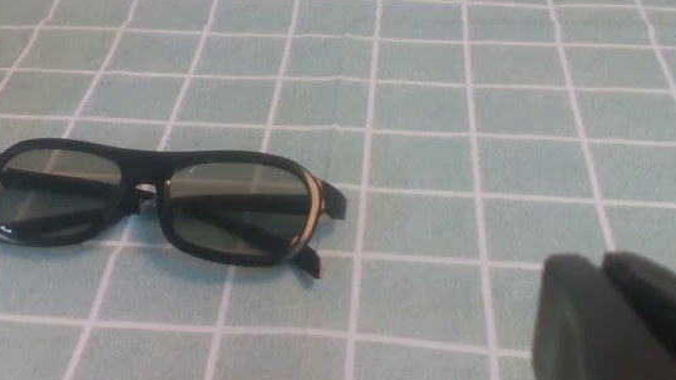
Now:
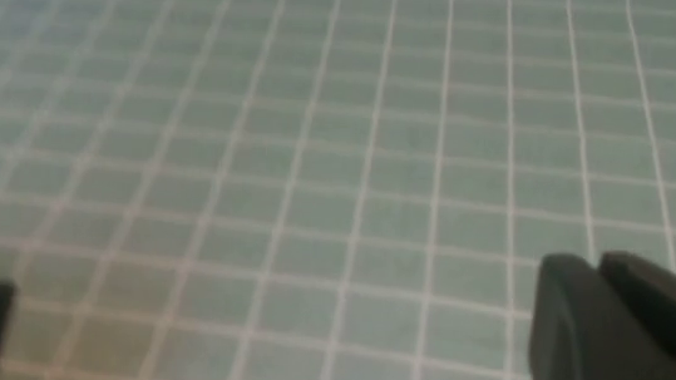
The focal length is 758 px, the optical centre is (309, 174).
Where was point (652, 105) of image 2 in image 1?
out of view
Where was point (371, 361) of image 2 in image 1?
[329, 43]
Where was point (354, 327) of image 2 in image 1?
[311, 25]
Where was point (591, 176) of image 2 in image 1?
out of view
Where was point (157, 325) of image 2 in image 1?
[113, 35]
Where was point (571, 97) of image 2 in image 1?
out of view
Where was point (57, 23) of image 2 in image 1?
out of view
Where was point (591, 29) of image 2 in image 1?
out of view
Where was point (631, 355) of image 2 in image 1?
on the gripper
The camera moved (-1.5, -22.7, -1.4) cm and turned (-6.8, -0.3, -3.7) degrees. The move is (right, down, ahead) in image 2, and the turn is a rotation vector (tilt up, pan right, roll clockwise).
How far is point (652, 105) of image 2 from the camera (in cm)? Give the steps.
Same point in image 1: out of view, so can't triangulate
Depth ≈ 57.3 cm
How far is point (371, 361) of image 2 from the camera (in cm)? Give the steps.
Same point in image 1: (329, 43)
Lens distortion: small
Without the rotation = (329, 43) rotated by (6.8, 0.3, 3.7) degrees = (345, -50)
Disparity in y = -50 - 361 = -411 px
Pixels from centre = -50 - 174 = -224 px
Depth = (focal length * move down - pixels from centre * move ahead) / disparity = (758 * (-22.7) - (-224) * (-1.4)) / (-411) = (-17206.6 - 313.6) / (-411) = -17520.2 / (-411) = 42.6 cm
